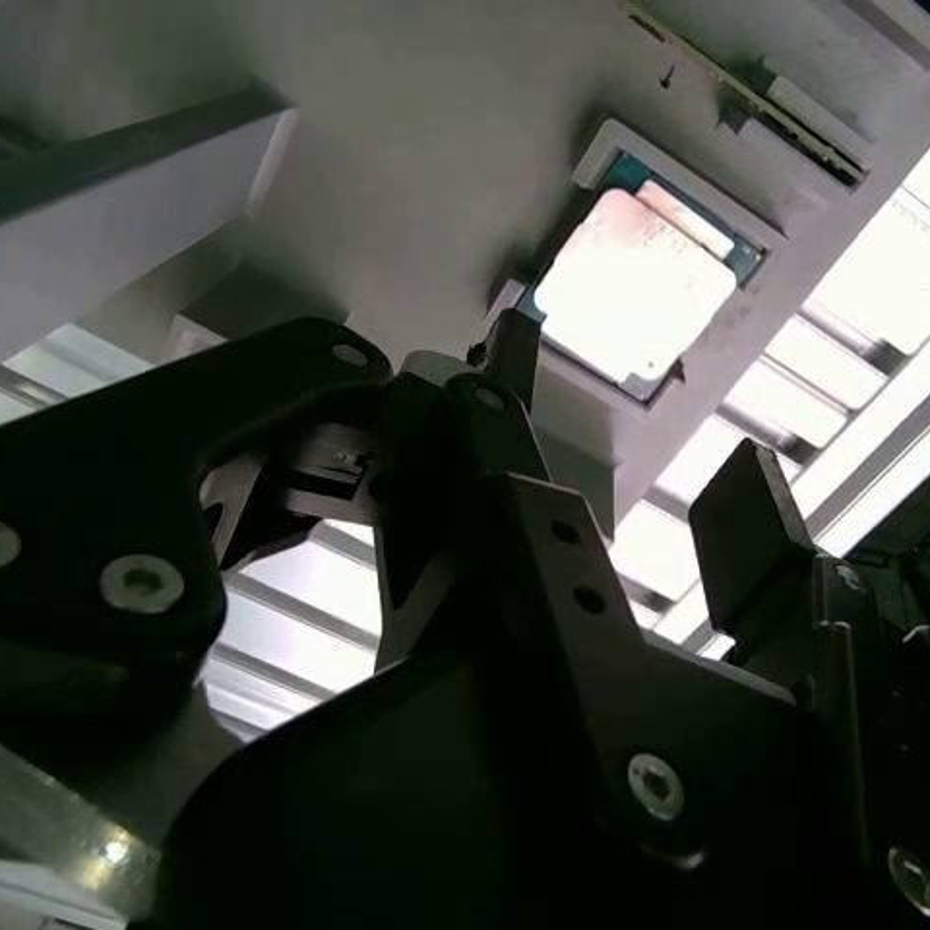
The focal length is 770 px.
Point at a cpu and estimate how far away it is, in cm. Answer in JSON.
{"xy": [638, 291], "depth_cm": 20.2}
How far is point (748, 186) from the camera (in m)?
0.201
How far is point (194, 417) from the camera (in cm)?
8.6
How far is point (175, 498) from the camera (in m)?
0.075
